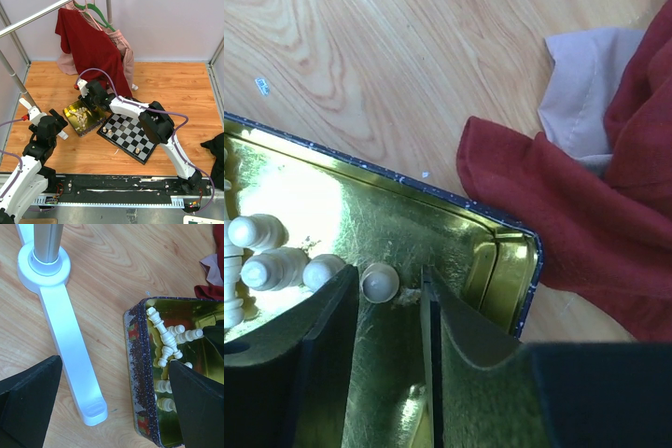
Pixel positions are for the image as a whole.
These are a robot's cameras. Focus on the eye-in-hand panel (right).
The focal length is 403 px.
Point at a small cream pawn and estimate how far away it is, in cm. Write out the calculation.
Pixel: (379, 280)
Opposite edges: (380, 262), (380, 303)
Span in pixels = 303 − 262 = 41 px
Actual span ≈ 1.7 cm
Distance from the camera = focal length × actual span / span in pixels = 403 × 1.7 / 41 = 16.7 cm
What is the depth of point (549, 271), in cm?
14.5
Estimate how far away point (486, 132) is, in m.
0.170
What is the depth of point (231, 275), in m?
0.156
